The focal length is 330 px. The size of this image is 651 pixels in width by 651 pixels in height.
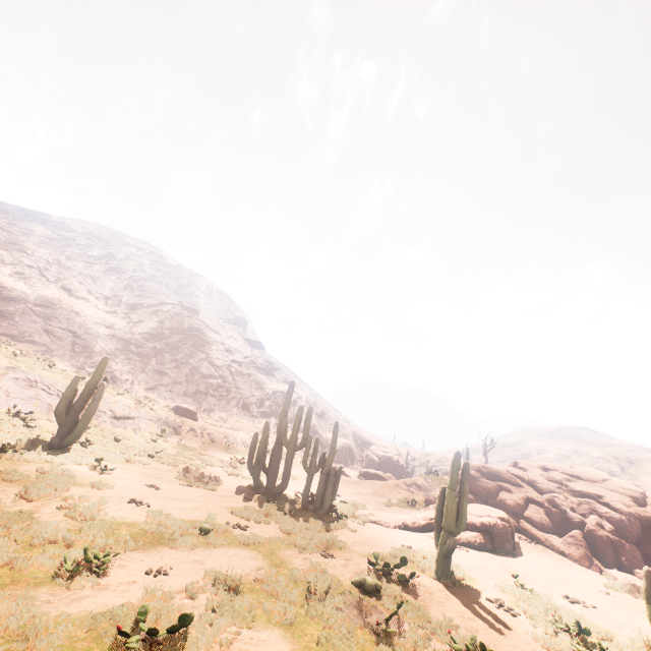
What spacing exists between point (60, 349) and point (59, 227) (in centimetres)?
5293

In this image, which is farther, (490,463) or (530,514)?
(490,463)

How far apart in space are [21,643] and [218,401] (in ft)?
138

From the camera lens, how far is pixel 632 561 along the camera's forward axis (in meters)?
14.8

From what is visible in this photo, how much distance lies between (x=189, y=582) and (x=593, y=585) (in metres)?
15.3

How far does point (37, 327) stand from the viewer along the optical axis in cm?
3900

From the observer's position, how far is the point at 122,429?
21.4 meters

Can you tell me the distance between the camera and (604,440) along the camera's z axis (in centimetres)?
7181

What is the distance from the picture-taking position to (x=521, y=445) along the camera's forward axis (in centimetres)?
7312

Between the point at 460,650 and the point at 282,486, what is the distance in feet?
36.4

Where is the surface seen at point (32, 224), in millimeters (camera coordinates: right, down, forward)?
(-62546, -21571, 69375)

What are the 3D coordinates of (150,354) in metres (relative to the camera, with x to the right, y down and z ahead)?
(-25.17, 4.16, 46.69)

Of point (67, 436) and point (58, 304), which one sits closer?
point (67, 436)

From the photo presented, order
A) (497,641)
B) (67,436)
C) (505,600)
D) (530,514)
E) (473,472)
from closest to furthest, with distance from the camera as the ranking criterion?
(497,641) → (505,600) → (67,436) → (530,514) → (473,472)

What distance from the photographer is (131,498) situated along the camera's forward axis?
372 inches

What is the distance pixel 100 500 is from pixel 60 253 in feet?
245

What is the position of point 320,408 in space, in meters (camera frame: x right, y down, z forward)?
(-0.77, 14.03, 55.09)

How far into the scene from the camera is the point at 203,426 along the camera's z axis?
29.0 m

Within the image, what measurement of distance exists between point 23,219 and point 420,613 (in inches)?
3720

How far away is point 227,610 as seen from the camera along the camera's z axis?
210 inches

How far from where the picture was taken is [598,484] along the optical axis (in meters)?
20.1

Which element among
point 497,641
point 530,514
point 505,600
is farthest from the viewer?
point 530,514

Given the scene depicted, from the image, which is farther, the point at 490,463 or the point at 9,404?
the point at 490,463
